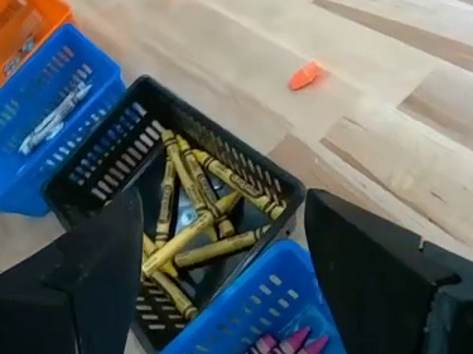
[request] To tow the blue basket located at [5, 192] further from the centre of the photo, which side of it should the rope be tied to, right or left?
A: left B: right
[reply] A
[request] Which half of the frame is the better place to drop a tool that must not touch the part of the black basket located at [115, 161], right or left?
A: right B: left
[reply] A
